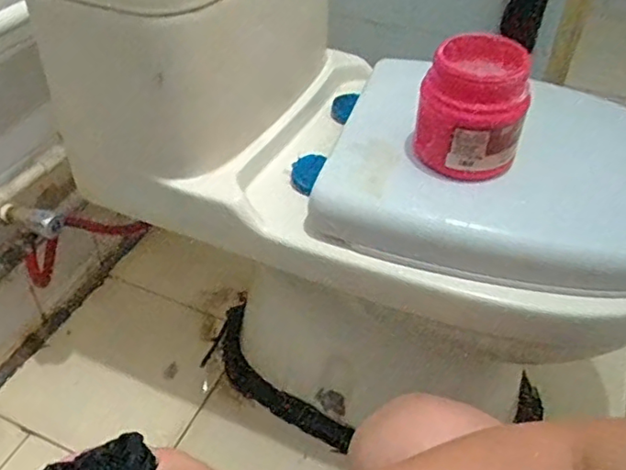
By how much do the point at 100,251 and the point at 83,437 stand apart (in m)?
0.332

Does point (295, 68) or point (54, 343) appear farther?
point (54, 343)

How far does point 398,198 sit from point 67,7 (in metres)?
0.348

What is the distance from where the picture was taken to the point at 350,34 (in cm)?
93.9

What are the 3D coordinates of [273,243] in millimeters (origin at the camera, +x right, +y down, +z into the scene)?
(-40, 9, 614)

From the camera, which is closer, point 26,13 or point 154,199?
point 26,13

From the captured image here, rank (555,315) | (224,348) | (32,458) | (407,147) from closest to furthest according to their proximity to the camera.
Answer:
1. (555,315)
2. (407,147)
3. (32,458)
4. (224,348)

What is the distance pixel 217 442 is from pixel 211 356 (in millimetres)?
138

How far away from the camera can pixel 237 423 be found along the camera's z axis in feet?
2.982

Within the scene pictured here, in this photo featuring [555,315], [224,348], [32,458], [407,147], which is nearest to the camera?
[555,315]

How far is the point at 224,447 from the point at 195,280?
1.011 feet

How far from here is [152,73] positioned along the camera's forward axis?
563mm

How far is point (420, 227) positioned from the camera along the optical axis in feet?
1.863

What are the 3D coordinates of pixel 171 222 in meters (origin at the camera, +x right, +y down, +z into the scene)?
(-0.156, -0.014, 0.662)

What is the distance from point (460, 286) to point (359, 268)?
97 millimetres

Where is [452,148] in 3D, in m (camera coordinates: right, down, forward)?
(0.129, -0.080, 0.555)

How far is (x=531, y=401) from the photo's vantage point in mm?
898

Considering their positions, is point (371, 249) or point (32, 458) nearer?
point (371, 249)

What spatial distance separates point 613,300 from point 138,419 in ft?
2.224

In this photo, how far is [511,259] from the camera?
0.550 meters

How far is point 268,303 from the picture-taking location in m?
0.937

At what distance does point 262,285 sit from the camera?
0.933m

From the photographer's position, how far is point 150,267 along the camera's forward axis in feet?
3.567
